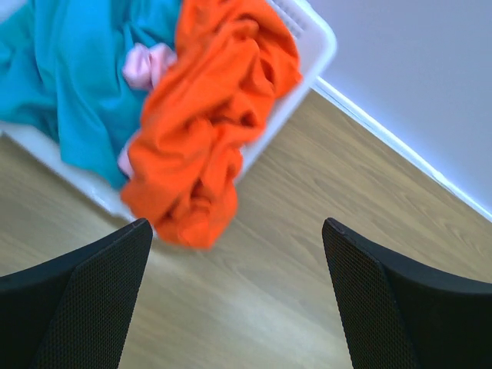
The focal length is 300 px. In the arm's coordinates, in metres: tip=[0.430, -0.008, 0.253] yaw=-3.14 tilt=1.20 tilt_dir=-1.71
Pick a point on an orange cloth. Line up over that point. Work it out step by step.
Orange cloth: pixel (211, 104)
Where the gripper would land: (191, 250)
Error right in the image ≈ -0.001 m
Error up in the image ≈ 0.108 m
Image right, in the arm's axes = (cos(yaw), sin(yaw)) = (cos(-3.14), sin(-3.14)) = (-1.000, -0.002)
Image up, in the arm's axes = (-sin(yaw), cos(yaw)) = (0.002, -1.000)
Move = error right × image right + error up × image up = -0.001 × (-1.000, -0.002) + 0.108 × (0.002, -1.000) = (0.001, -0.108) m
Goal = tip + move = (0.430, -0.008) + (0.001, -0.108) = (0.431, -0.116) m
Distance to move = √(0.001² + (-0.108)²) = 0.108 m
Lined up already (within 0.02 m)? 0.108 ≥ 0.02, so no
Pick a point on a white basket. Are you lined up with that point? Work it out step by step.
White basket: pixel (315, 38)
Where the gripper would land: (191, 250)
Error right in the image ≈ 0.147 m
Error up in the image ≈ 0.281 m
Image right, in the arm's axes = (cos(yaw), sin(yaw)) = (cos(-3.14), sin(-3.14)) = (-1.000, -0.002)
Image up, in the arm's axes = (-sin(yaw), cos(yaw)) = (0.002, -1.000)
Move = error right × image right + error up × image up = 0.147 × (-1.000, -0.002) + 0.281 × (0.002, -1.000) = (-0.146, -0.281) m
Goal = tip + move = (0.430, -0.008) + (-0.146, -0.281) = (0.284, -0.289) m
Distance to move = √((-0.146)² + (-0.281)²) = 0.317 m
Lined up (within 0.02 m)? 0.317 ≥ 0.02, so no
